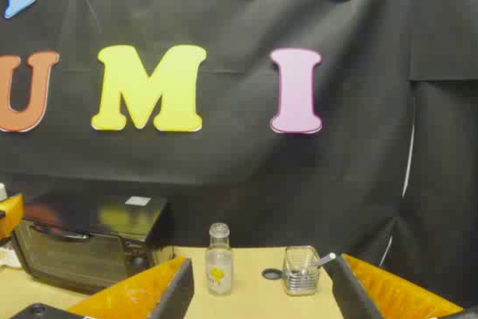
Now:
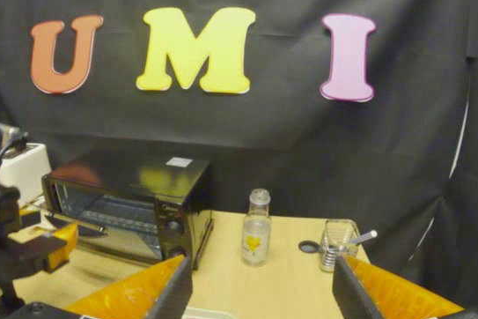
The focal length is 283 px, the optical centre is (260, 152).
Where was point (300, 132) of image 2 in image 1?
[252, 165]
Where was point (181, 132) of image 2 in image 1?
[138, 171]
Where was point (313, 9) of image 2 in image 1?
[262, 44]
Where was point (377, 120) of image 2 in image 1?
[327, 148]
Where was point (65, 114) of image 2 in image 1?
[23, 153]
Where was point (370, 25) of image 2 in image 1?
[315, 57]
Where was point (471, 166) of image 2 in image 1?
[423, 183]
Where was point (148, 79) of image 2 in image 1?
[103, 119]
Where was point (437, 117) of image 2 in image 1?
[385, 141]
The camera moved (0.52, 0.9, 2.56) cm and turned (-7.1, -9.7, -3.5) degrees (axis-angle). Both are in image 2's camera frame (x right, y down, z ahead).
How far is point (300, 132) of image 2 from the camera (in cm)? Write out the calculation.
Same point in image 1: (252, 165)
Lens distortion: small
With the camera's turn undone = (252, 165) rotated by (7.1, 9.7, 3.5) degrees = (301, 131)
Parallax in x = 301 - 300 = 1 px, too small to triangulate
Depth: about 81.0 cm
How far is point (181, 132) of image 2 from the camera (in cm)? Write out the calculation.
Same point in image 1: (138, 171)
Lens distortion: too large to triangulate
Depth: about 81.4 cm
